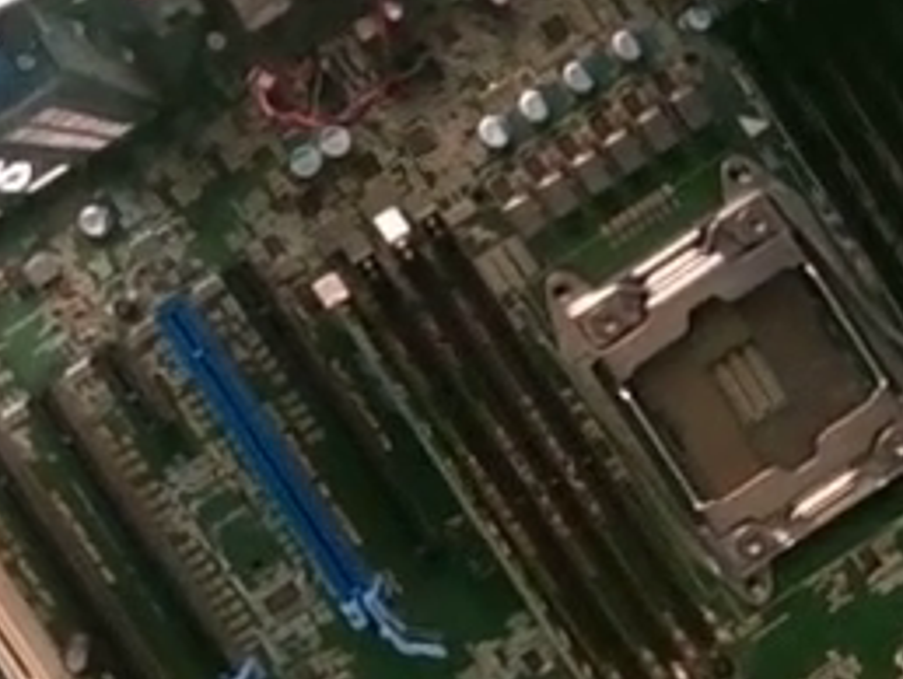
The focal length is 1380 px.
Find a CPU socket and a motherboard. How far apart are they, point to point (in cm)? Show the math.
CPU socket: at (750, 358), depth ~ 36.4 cm
Motherboard: at (568, 316), depth ~ 36.4 cm
Difference across the image ~ 4.9 cm
Depth difference = 36.4 - 36.4 = 0.0 cm
Straight-line distance = sqrt(difference across the image**2 + depth difference**2) = sqrt(4.9**2 + 0.0**2) = 4.9 cm
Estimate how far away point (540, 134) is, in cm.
36.4
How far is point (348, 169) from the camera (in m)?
0.365
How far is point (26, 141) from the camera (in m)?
0.286
